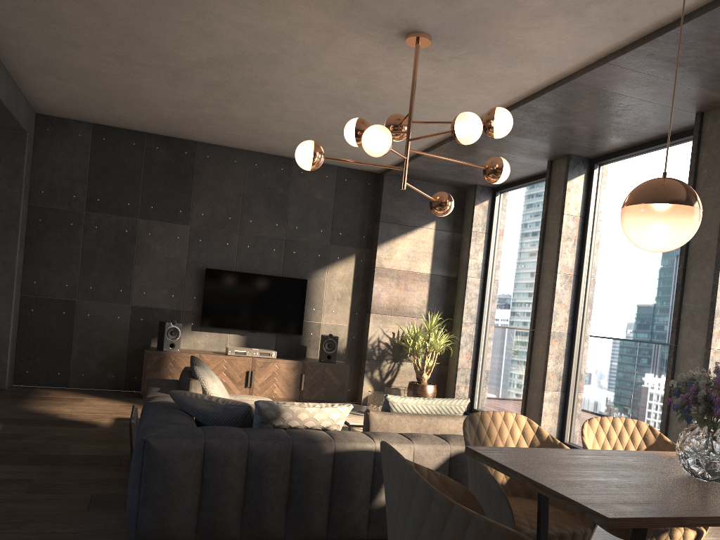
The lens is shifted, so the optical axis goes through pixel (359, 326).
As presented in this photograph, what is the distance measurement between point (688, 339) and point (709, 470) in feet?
9.83

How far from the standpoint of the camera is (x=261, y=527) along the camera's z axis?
9.62 ft

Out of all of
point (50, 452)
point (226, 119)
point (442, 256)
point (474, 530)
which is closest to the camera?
point (474, 530)

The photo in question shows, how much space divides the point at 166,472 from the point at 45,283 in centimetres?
517

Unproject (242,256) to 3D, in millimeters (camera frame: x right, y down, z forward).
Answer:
(-1461, -876, 7701)

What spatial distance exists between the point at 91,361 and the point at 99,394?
1.53 feet

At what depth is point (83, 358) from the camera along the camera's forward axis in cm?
720

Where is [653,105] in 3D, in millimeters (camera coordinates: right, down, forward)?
(2235, -1689, 4728)

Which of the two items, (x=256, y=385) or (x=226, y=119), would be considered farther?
(x=256, y=385)

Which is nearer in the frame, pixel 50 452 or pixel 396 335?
pixel 50 452

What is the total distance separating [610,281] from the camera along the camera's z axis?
5.97 m

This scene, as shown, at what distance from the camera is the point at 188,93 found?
5720 millimetres

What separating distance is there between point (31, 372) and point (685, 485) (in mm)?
6925

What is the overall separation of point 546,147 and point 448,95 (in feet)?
4.91

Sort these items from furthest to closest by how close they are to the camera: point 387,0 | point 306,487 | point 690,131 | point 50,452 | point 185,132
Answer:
point 185,132 > point 690,131 > point 50,452 > point 387,0 > point 306,487

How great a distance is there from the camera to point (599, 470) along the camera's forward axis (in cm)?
212

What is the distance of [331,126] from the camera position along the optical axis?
6.31 meters

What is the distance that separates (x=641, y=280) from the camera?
18.4 ft

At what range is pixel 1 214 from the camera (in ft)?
21.6

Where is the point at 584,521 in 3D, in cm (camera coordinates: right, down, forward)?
(92, 80, 255)

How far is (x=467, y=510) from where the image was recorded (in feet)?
5.39

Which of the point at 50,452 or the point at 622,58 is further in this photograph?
the point at 50,452

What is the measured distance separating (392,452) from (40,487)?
109 inches
